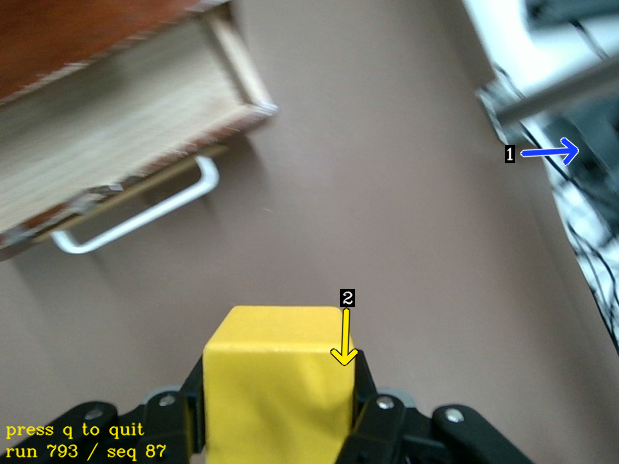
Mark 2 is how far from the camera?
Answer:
About 12.1 cm
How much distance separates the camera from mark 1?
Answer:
About 55.0 cm
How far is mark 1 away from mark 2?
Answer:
About 59.7 cm
